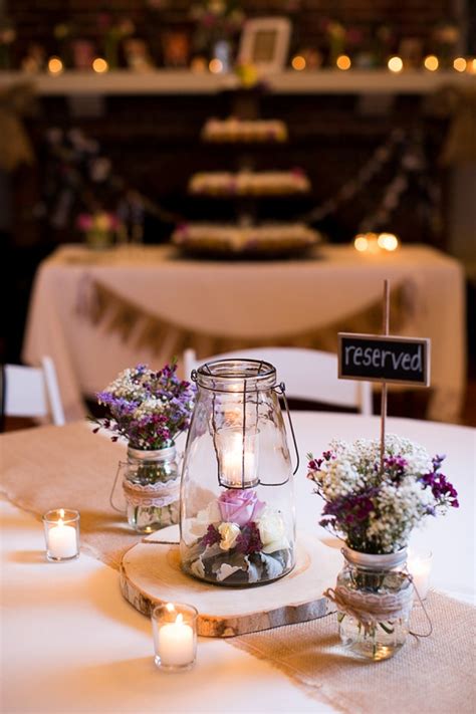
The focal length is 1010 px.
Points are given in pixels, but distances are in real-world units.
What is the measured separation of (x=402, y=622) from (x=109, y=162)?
530 centimetres

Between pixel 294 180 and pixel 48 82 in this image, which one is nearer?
pixel 294 180

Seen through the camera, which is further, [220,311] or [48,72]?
[48,72]

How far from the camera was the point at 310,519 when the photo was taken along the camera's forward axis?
1556 millimetres

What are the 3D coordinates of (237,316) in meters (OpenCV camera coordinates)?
(0.00, -0.16, 4.09)

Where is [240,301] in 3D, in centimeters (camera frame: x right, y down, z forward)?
(1, -22, 408)

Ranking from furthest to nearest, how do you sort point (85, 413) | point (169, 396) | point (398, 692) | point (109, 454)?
point (85, 413), point (109, 454), point (169, 396), point (398, 692)

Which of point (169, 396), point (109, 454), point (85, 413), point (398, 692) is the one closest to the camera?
point (398, 692)

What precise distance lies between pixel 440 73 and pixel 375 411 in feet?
8.23

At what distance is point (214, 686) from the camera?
3.53 feet

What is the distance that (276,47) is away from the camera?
591 centimetres

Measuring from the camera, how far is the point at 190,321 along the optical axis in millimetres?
4078

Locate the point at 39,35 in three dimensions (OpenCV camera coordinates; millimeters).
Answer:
(-1196, -1938, 6098)

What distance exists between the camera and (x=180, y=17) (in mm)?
6043

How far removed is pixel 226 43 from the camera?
5945 mm

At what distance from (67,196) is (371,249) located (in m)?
2.27

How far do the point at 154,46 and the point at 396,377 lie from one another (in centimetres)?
533

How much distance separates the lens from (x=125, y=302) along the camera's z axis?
13.4ft

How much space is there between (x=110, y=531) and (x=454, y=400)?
283cm

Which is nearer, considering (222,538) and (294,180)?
(222,538)

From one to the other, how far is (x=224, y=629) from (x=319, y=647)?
0.11 m

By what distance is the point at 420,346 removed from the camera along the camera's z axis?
113cm

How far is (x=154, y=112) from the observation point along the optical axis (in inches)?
238
